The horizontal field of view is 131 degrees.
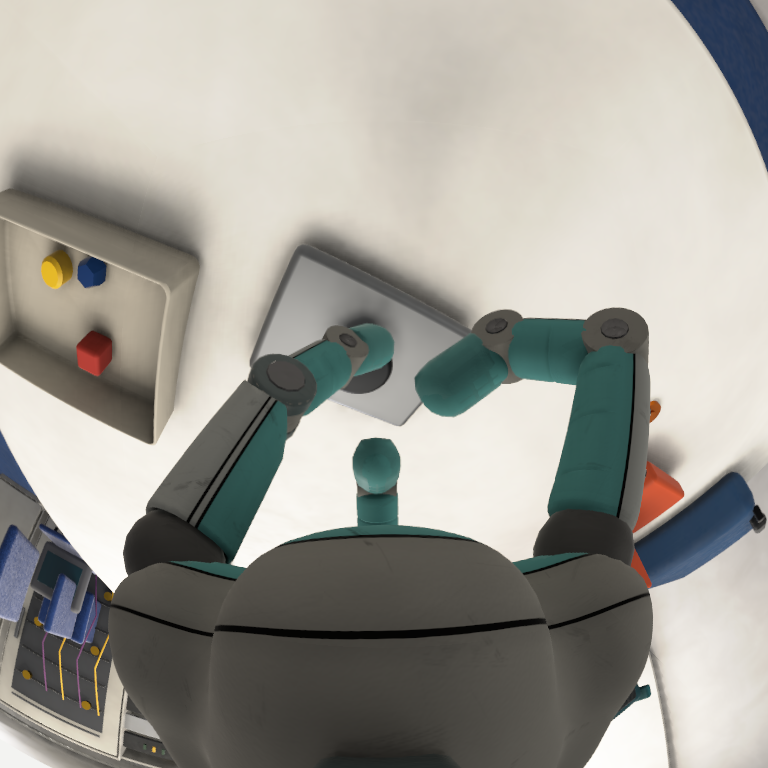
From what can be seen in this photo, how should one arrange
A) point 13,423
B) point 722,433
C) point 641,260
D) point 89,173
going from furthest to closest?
point 722,433 → point 13,423 → point 641,260 → point 89,173

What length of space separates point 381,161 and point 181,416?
0.889 feet

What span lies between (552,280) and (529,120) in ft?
0.36

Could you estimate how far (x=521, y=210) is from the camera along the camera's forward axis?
6.89 inches

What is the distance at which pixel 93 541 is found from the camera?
556 mm

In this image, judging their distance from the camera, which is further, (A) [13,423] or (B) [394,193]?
(A) [13,423]

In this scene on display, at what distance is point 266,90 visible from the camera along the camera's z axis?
0.12 meters

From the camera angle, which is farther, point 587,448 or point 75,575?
point 75,575

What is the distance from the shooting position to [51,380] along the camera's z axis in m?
0.20

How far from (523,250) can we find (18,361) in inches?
17.56

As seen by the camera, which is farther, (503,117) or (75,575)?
(75,575)

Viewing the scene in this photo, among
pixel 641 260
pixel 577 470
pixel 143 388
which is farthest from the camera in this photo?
pixel 143 388

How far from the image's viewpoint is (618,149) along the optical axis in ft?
0.46

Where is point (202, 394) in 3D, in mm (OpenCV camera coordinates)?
(-156, 9, 260)

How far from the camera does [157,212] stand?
6.35 inches

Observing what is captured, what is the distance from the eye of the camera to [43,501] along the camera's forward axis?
0.45m

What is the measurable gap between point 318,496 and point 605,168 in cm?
40.2

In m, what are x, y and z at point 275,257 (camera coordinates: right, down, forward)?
(-0.067, -0.079, 0.191)

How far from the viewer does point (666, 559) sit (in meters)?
0.51

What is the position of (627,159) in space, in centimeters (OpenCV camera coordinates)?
(16.0, -14.8, 14.4)

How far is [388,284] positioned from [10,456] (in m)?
3.82

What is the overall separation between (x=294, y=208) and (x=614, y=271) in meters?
0.23

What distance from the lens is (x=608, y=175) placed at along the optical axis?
6.05 inches
